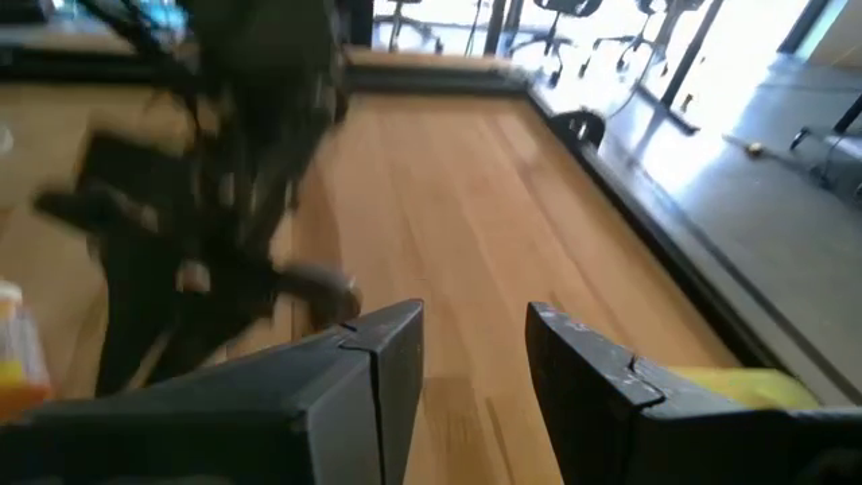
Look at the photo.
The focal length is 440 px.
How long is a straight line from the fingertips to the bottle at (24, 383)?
0.29 m
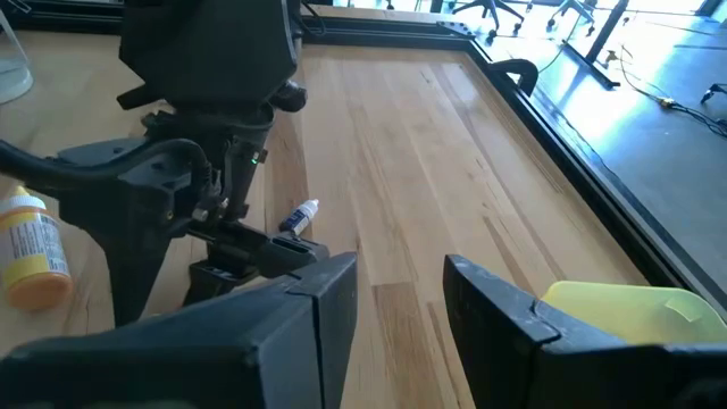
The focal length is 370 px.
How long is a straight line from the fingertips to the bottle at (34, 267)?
0.29 m
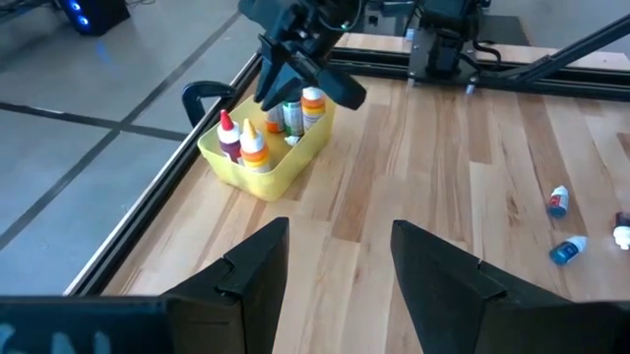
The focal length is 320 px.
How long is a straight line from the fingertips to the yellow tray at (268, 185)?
0.31 m
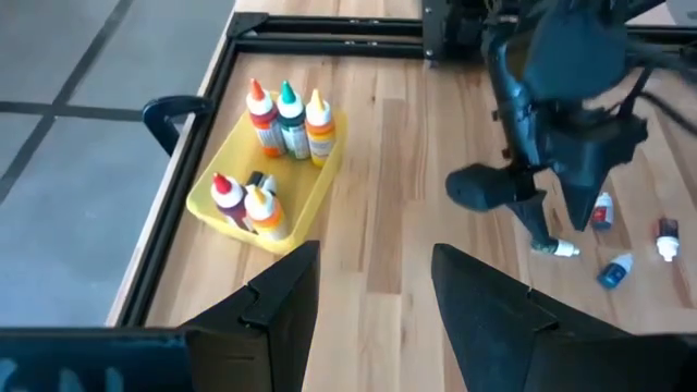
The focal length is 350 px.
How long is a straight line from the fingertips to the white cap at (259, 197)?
0.25 m
